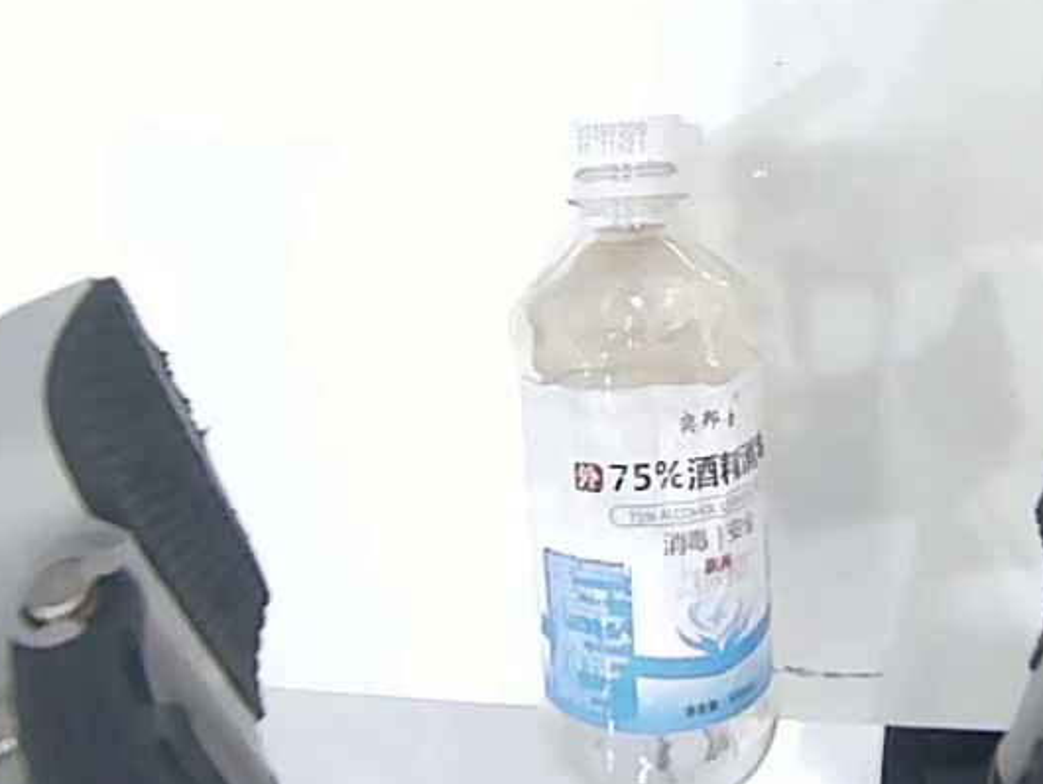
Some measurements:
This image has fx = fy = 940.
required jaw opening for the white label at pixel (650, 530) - 55 millimeters.
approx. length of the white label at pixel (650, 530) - 84 millimeters.
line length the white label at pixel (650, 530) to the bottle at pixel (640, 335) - 45 millimeters.
